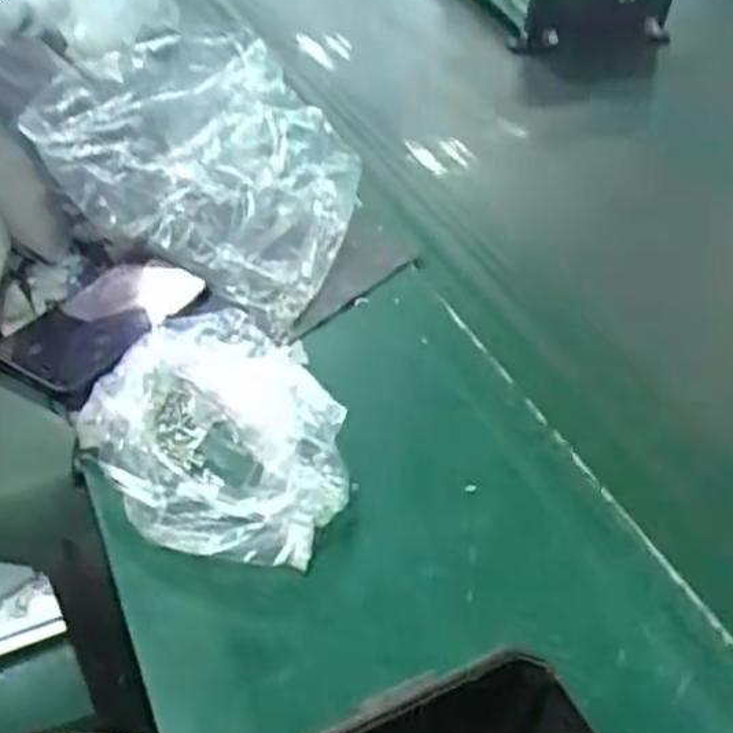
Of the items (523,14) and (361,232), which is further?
(523,14)

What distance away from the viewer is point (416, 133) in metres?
1.22

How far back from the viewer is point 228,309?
23.11 inches

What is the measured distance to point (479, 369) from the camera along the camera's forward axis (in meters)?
0.62

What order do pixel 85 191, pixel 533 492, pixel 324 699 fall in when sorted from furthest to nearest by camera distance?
pixel 85 191, pixel 533 492, pixel 324 699

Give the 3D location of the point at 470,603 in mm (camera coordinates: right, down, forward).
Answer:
(56, 127, 458)

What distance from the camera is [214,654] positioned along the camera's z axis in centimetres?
43.7

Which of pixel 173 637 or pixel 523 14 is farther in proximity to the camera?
pixel 523 14

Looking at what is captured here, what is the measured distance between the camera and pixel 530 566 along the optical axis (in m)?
0.47

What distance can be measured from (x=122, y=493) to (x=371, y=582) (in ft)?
0.50

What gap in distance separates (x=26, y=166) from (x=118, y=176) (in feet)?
0.23

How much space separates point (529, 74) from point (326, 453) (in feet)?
2.67

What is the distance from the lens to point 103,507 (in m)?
0.49

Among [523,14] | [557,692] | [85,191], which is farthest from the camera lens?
[523,14]

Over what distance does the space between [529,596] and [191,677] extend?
0.599 ft

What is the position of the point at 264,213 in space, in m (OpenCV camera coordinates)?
(-0.090, -0.135, 0.747)

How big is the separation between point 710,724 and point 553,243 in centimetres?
92.6

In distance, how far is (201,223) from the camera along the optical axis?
0.66 meters

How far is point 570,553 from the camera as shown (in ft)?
1.58

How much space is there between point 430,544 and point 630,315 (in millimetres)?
1017

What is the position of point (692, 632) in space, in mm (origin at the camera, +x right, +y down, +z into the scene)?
(173, 141, 453)

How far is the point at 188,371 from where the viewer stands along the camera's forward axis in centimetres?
56.7

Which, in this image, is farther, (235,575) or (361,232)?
(361,232)
